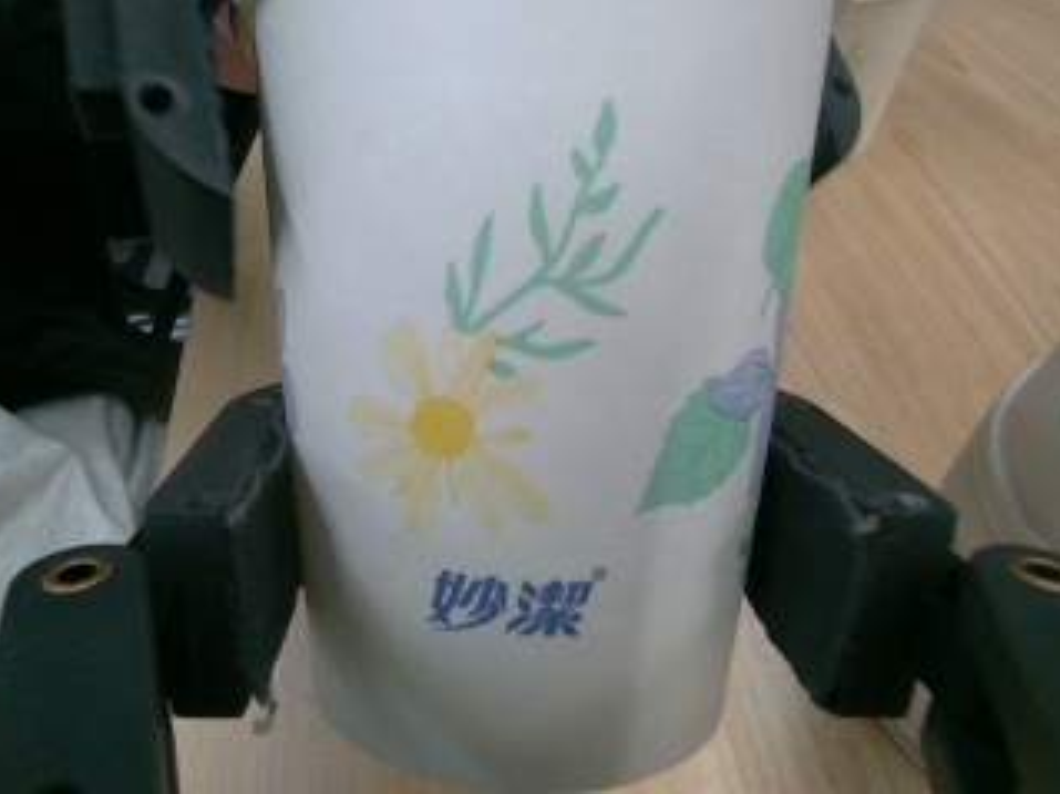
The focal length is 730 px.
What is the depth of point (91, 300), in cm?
35.1
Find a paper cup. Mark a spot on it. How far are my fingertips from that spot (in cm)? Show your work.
Where the fingertips would meet: pixel (511, 437), depth ~ 11.2 cm
Paper cup: pixel (539, 151), depth ~ 5.7 cm
Forward = object depth - fingertip depth = 5.7 - 11.2 = -5.5 cm
Right of the fingertips ~ -0.2 cm
Down from the fingertips ~ -2.6 cm
Total distance = sqrt(forward**2 + right**2 + down**2) = sqrt((-5.5)**2 + (-0.2)**2 + (-2.6)**2) = 6.1 cm
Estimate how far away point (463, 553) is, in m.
0.070
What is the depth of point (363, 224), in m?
0.063
